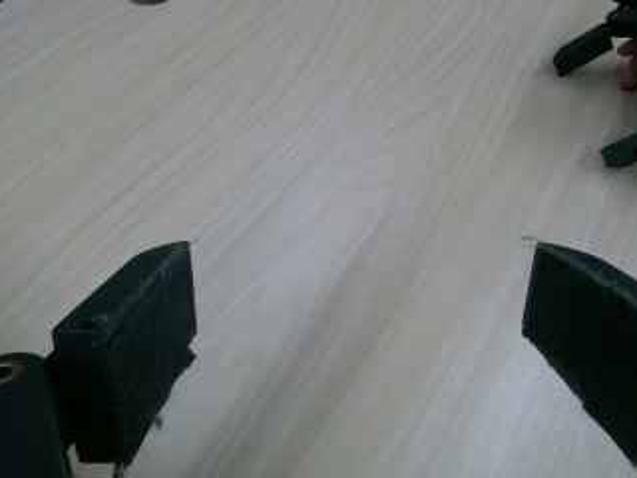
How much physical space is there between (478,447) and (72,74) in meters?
0.370

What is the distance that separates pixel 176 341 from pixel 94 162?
9.67 inches

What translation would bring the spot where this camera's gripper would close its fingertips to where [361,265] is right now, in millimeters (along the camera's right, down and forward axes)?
(15, 8, 145)

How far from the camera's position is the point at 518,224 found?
27.7 cm

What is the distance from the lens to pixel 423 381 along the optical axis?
0.745 ft

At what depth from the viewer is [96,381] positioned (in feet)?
0.213

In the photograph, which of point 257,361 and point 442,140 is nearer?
point 257,361

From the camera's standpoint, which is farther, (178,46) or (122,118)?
(178,46)

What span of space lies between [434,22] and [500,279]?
0.246 meters

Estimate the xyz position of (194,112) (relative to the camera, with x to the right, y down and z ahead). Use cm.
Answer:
(-9.0, -9.2, 31.3)

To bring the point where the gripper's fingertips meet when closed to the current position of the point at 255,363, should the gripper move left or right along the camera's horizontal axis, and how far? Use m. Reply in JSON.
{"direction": "left", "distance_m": 0.044}

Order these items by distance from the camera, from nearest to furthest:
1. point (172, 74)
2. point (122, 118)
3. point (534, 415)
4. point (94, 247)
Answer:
point (534, 415) < point (94, 247) < point (122, 118) < point (172, 74)

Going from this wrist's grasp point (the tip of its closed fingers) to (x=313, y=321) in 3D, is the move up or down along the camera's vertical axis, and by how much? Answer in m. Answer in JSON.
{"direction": "down", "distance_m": 0.038}

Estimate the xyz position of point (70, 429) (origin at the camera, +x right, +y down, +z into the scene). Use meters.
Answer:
(-0.039, 0.030, 0.067)

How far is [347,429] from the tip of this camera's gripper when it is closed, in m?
0.133

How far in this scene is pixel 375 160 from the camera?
0.979ft

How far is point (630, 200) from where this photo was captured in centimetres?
29.0

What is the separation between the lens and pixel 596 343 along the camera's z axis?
0.077 meters

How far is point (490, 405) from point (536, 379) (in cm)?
3.1

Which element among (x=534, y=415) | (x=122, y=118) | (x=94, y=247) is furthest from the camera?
(x=122, y=118)

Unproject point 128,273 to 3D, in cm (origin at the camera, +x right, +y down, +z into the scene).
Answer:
(-3.6, 0.7, 8.1)

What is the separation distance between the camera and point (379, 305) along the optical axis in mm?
246

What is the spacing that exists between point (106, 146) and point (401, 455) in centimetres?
26.5

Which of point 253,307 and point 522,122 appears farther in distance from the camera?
point 522,122

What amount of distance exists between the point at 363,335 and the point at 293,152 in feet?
0.443

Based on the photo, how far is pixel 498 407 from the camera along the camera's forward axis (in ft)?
0.728

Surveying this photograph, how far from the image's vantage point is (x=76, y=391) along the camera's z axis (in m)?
0.066
